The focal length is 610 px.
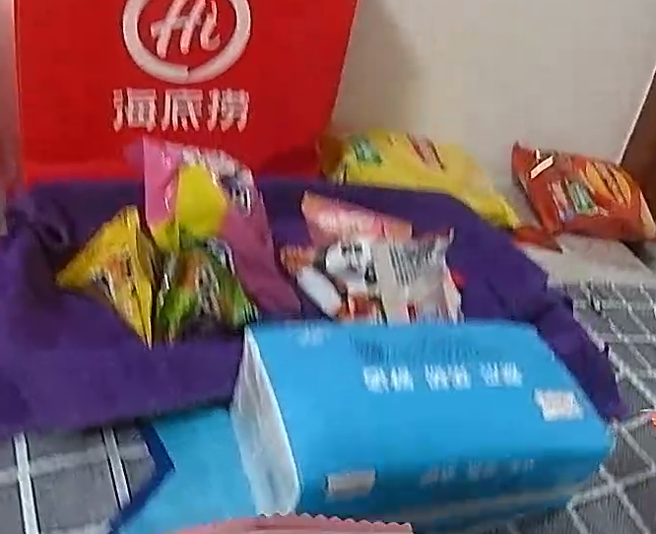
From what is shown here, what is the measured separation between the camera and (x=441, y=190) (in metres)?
0.509

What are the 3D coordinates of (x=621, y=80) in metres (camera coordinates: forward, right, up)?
(0.662, 0.354, 0.252)

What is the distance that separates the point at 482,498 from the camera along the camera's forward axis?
23.6 cm

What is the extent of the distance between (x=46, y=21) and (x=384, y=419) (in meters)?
0.326

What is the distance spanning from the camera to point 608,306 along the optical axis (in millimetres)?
471

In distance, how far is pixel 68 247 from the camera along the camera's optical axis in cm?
37.2

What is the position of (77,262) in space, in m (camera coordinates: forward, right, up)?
(0.326, -0.141, 0.008)

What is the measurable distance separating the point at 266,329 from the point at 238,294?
0.211 ft

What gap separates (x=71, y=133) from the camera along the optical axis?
399 millimetres

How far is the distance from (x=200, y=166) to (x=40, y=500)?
189mm

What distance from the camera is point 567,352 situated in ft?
1.126

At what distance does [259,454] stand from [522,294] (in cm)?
23.4

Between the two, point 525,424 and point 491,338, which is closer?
point 525,424

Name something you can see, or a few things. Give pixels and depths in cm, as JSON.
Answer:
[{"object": "blue tissue pack", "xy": [413, 417], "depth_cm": 22.8}, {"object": "purple cloth", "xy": [78, 367], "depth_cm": 24.3}]

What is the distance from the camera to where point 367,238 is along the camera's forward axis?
35.2 cm

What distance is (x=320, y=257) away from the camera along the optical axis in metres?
0.352

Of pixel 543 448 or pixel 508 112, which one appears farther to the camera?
pixel 508 112

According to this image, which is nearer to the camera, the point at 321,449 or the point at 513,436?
the point at 321,449
